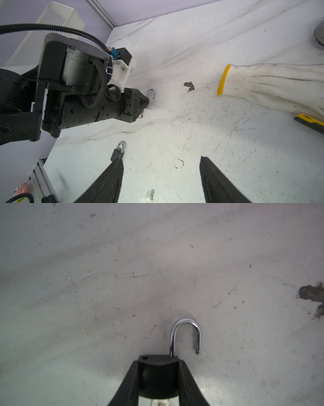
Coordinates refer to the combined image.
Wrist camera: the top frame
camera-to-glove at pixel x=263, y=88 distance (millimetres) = 205
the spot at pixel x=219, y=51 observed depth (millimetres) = 286
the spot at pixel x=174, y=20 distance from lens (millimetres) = 410
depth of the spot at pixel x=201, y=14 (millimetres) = 358
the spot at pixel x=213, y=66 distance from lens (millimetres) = 280
